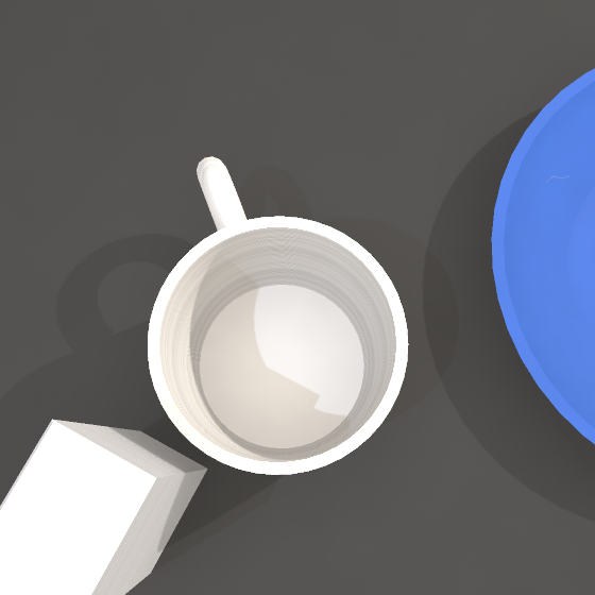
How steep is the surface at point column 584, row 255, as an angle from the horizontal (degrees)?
0°.
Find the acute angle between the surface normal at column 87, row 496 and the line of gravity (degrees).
0°.
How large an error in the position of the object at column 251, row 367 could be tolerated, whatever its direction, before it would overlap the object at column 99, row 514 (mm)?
8 millimetres.
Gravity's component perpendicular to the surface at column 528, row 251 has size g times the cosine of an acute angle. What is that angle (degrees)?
32°.
